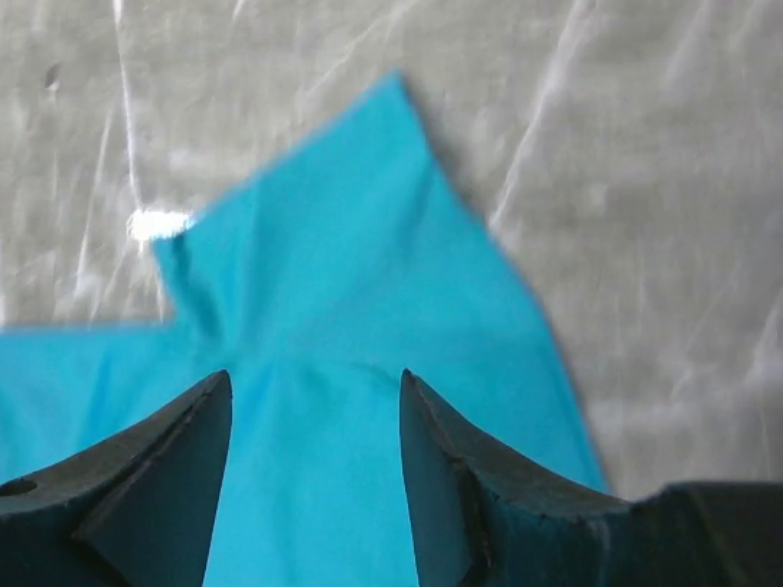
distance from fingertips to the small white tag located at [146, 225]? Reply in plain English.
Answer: Straight-line range from the fingertips to the small white tag located at [146, 225]: 183 millimeters.
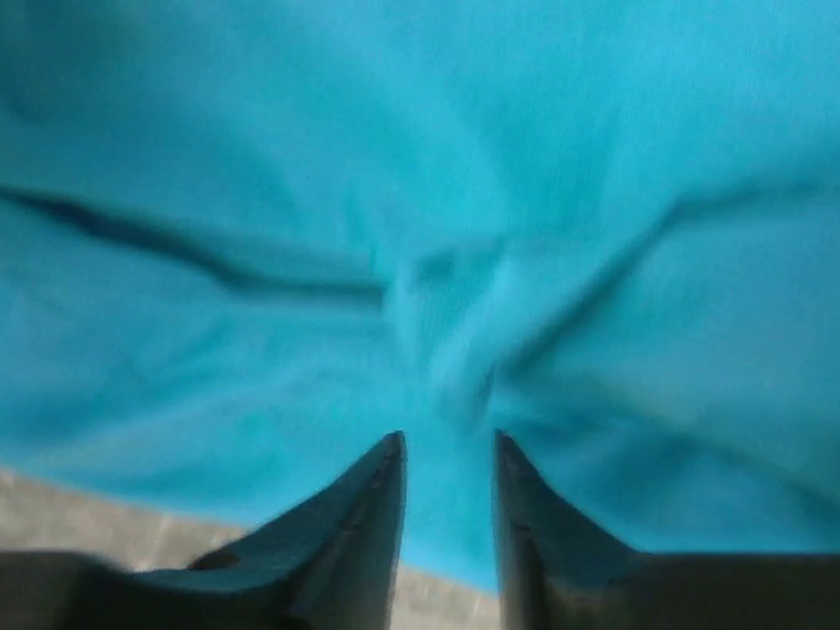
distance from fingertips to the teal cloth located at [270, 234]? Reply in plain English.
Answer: Straight-line range from the fingertips to the teal cloth located at [270, 234]: 90 millimeters.
